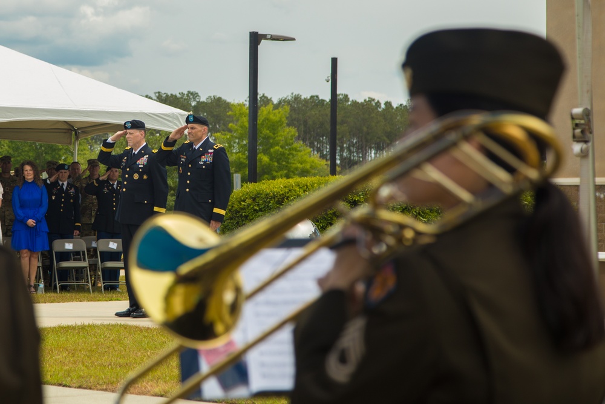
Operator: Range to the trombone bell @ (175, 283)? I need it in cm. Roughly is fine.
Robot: 181
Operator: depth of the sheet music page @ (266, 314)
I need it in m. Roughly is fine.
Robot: 2.01
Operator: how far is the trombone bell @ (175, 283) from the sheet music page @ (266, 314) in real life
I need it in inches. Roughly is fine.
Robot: 10
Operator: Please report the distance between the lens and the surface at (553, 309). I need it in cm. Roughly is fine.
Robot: 176
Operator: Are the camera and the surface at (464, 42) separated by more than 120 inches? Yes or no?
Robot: No.
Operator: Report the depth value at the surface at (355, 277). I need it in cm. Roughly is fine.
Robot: 179
